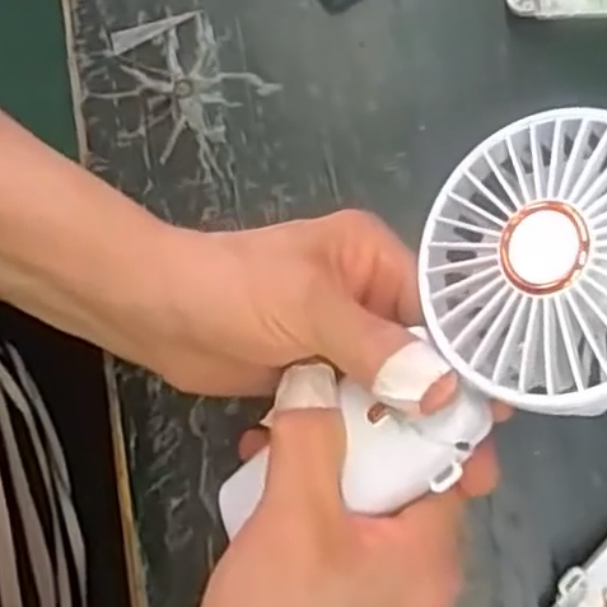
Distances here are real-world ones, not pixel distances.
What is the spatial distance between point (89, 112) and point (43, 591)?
190 mm

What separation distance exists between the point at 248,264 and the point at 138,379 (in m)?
0.12

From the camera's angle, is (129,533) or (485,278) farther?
(129,533)

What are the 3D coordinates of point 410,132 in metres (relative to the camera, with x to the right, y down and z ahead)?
(0.047, -0.075, 0.361)

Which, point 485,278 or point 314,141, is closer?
point 485,278

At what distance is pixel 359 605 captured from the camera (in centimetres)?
23.8

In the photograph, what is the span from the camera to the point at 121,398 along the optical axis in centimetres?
36.2

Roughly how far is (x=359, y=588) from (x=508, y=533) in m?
0.11

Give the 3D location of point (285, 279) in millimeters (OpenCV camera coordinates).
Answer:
(-5, -8, 254)

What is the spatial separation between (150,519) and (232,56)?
0.20 metres

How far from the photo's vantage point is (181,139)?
14.45 inches

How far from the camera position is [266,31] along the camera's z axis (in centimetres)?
36.3

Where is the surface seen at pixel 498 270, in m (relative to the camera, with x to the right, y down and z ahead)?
(0.056, -0.010, 0.236)

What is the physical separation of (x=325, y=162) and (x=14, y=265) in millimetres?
133

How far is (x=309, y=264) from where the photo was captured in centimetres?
25.6

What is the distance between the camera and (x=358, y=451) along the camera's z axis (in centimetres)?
25.7

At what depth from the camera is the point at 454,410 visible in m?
0.24

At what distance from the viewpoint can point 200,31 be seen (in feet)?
1.20

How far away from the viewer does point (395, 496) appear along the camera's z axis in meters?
0.26

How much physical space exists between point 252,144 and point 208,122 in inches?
0.87
